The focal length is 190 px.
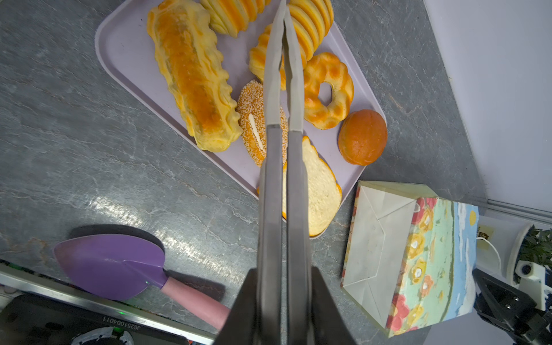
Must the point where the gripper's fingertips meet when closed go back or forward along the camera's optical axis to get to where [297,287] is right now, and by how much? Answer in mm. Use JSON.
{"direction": "back", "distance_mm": 27}

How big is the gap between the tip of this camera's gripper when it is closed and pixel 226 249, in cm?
21.5

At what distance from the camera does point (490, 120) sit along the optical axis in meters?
0.541

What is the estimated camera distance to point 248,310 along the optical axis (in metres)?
0.068

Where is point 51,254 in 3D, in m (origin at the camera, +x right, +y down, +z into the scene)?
(-0.236, 0.082, 0.200)

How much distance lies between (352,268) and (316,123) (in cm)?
27.1

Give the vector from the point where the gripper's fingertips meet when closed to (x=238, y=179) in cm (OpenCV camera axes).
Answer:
(-5.5, -3.8, 17.1)

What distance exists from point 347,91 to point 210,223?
0.278m

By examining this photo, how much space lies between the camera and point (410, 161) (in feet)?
1.524

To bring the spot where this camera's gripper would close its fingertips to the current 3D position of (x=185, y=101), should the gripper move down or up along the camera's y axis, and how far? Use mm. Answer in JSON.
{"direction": "up", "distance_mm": 119}

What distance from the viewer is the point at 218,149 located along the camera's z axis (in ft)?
0.724

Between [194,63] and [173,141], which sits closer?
[194,63]

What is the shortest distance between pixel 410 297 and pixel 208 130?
14.79 inches

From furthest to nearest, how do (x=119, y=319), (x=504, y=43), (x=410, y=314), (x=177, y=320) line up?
1. (x=504, y=43)
2. (x=410, y=314)
3. (x=177, y=320)
4. (x=119, y=319)

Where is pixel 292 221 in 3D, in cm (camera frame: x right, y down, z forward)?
(0.5, 1.8, 7.4)

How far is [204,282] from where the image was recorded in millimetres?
277

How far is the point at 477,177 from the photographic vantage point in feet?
2.148

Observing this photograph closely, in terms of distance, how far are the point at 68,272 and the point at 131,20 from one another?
25.1cm

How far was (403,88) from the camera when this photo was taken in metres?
0.415

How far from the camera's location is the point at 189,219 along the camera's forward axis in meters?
0.257

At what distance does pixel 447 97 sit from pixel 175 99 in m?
0.627

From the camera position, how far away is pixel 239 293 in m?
0.078

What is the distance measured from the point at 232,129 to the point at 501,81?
650 mm

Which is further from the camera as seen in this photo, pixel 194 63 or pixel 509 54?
pixel 509 54

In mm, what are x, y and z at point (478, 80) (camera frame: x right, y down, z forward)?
(499, -210, 485)

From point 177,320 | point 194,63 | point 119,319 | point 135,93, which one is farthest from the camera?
point 177,320

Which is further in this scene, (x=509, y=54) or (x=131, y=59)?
(x=509, y=54)
